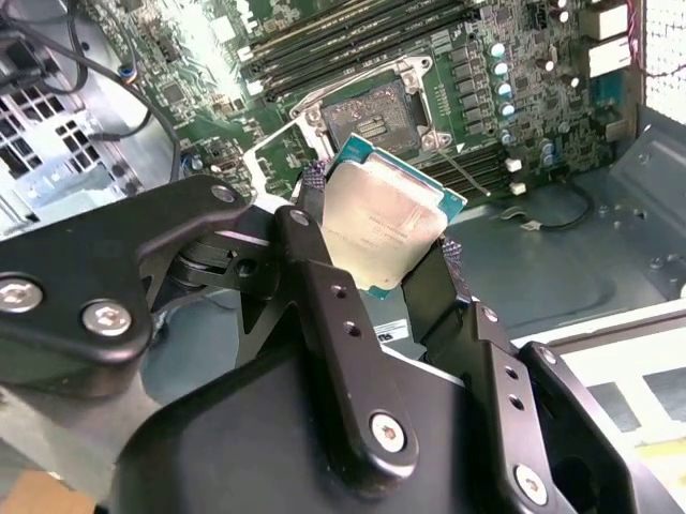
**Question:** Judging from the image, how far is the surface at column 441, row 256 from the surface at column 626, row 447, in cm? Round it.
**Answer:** 7

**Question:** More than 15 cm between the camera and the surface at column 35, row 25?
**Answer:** Yes

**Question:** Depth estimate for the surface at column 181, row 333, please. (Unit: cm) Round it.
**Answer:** 36

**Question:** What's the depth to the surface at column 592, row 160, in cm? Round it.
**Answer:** 32

